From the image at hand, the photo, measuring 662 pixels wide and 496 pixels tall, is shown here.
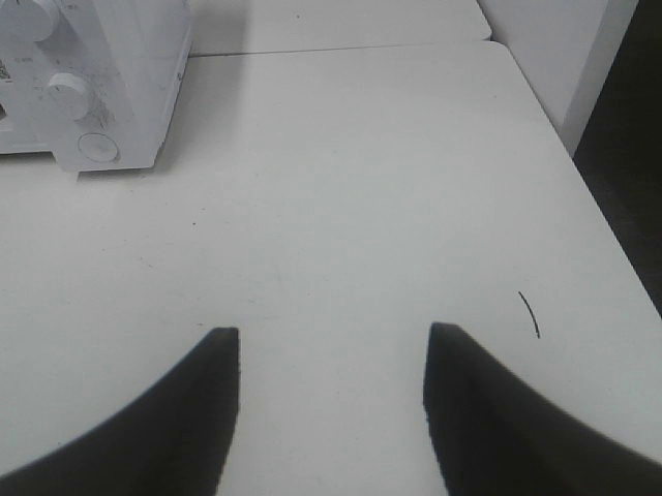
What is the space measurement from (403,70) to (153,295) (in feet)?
1.35

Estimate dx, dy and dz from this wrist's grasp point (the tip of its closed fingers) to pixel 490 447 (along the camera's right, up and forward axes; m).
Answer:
(0.025, -0.003, -0.039)

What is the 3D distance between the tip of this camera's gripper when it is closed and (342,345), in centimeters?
28.9

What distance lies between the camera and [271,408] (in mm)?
372

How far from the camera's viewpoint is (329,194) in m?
0.51

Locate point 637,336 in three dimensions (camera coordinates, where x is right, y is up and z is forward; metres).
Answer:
(0.237, -0.083, 0.404)

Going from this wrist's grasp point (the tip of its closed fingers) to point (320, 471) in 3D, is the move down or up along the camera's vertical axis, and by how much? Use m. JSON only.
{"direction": "down", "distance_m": 0.128}

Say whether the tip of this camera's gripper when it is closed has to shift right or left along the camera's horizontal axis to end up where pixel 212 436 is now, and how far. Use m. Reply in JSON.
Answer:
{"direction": "left", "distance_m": 0.022}

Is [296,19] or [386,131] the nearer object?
[386,131]

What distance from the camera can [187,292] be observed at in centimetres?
43.9

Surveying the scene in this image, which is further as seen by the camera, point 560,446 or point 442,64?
point 442,64

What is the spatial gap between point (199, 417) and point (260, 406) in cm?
30.3

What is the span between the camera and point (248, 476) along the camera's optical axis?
34.2cm

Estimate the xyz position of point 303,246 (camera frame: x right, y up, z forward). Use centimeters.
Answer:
(-2.5, -1.6, 46.9)

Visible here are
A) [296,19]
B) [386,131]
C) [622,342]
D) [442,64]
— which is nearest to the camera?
[622,342]

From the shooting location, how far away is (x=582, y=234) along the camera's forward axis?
47.1 cm

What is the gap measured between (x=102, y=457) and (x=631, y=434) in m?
0.39

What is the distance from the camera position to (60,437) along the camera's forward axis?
363 mm

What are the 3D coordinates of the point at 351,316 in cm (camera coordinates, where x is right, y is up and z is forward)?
(1.7, -7.1, 42.0)

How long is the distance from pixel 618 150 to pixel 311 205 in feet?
4.50

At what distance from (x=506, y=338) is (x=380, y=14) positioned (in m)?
0.53

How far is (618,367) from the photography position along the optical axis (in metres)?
0.39

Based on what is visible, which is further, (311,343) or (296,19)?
(296,19)

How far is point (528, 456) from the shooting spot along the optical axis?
6.9cm

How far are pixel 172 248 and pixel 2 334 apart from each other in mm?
146

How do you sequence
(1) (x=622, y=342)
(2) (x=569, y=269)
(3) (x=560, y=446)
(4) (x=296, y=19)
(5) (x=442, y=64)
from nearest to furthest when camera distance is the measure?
(3) (x=560, y=446) → (1) (x=622, y=342) → (2) (x=569, y=269) → (5) (x=442, y=64) → (4) (x=296, y=19)

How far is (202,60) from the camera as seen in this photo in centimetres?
68.1
